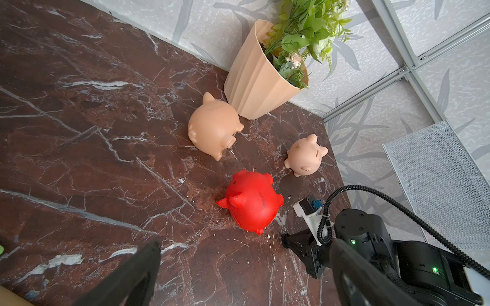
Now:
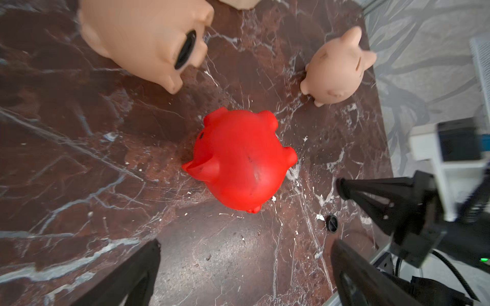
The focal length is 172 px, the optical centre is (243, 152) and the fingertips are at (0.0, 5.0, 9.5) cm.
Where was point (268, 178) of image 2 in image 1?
[270, 209]
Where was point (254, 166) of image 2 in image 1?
[263, 200]
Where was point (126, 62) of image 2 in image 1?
[202, 145]
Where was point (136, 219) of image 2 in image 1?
[188, 232]
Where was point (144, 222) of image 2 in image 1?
[191, 235]
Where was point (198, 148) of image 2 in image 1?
[232, 189]
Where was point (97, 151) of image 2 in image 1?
[175, 187]
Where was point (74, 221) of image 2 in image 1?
[158, 226]
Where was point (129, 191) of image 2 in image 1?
[186, 213]
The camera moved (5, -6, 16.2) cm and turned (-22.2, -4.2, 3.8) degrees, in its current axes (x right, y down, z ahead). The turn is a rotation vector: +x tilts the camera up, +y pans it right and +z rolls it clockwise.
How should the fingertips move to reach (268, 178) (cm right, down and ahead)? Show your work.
Match in image 1: (270, 209)
Lens distortion: small, but non-square pixels can throw off triangulation
Estimated depth ≈ 17.5 cm
Right of the camera = (x − centre x) × depth ÷ focal length = (268 − 243) × 17.5 ÷ 172 = 2.5 cm
Down from the camera = (y − centre y) × depth ÷ focal length = (178 − 152) × 17.5 ÷ 172 = 2.6 cm
From the fingertips = (right, down, depth) − fingertips = (2.5, 2.6, 17.5) − (0.0, 5.0, 9.5) = (2.5, -2.4, 8.0) cm
Between the fingers? no
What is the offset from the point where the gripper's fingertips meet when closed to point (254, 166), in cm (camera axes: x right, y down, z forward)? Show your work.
Match in image 1: (263, 200)
Lens distortion: small, but non-square pixels can throw off triangulation
Estimated depth ≈ 16.7 cm
Right of the camera = (x − centre x) × depth ÷ focal length = (254 − 243) × 16.7 ÷ 172 = 1.1 cm
Down from the camera = (y − centre y) × depth ÷ focal length = (166 − 152) × 16.7 ÷ 172 = 1.4 cm
From the fingertips = (right, down, depth) − fingertips = (1.1, 1.4, 16.7) − (0.0, 5.0, 9.5) = (1.1, -3.6, 7.2) cm
Between the fingers? no
